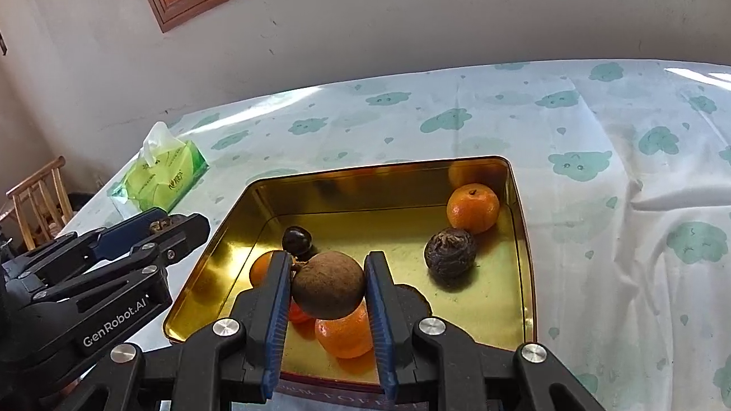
camera-nearest of the small fruit @ (473, 206) and the round brown fruit @ (330, 284)	the round brown fruit
true width of the round brown fruit @ (330, 284)	2.5cm
the dark wrinkled fruit @ (451, 248) / the small fruit @ (473, 206) distance	3.9cm
